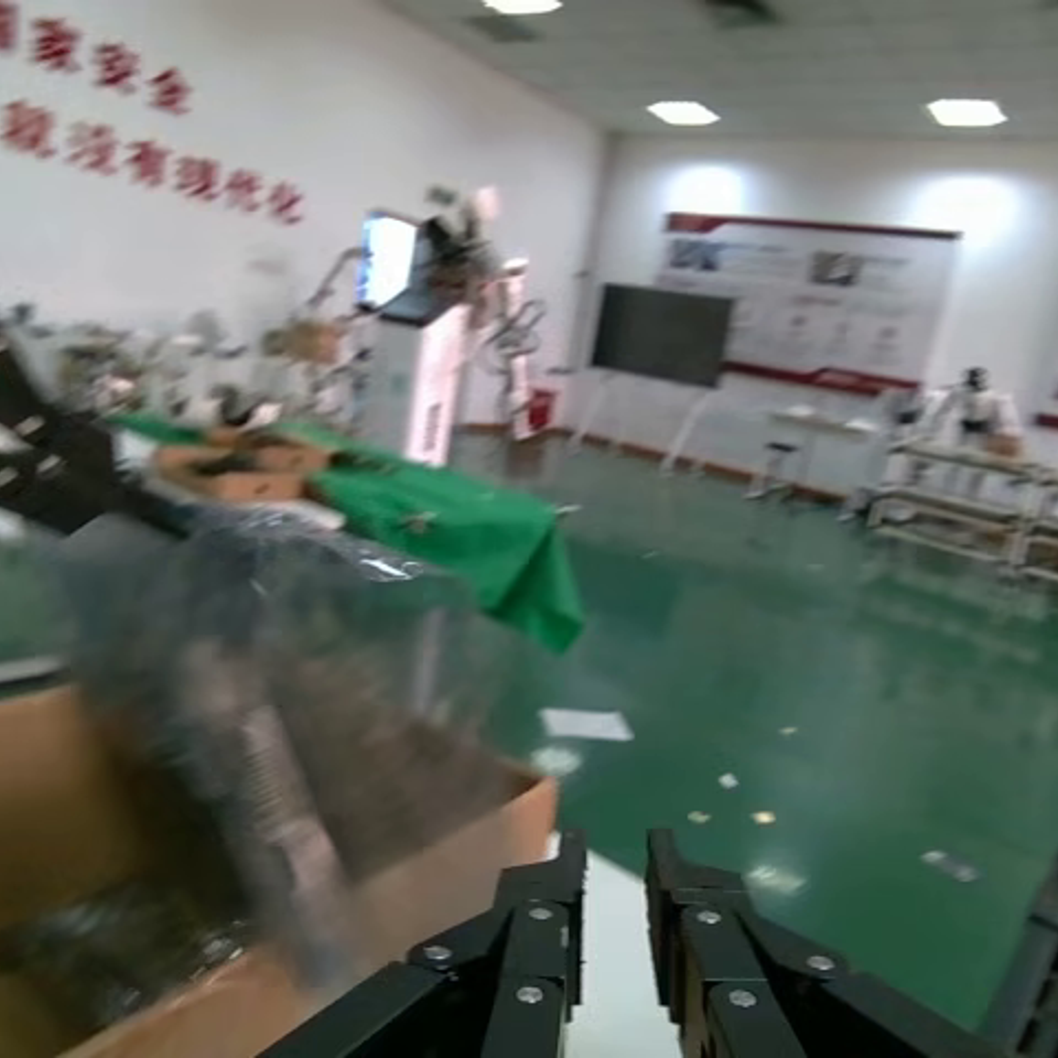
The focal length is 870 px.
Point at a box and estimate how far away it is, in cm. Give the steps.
Location: (175, 461)
Opposite edges: (154, 455), (296, 497)
Apparent size = √((296 − 154)² + (497 − 455)²) = 148 px
Actual size ≈ 29.6 cm
Depth = focal length × actual size / apparent size = 870 × 29.6 / 148 = 174.0 cm
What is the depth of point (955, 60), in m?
6.25
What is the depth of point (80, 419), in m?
0.24
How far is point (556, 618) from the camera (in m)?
2.19
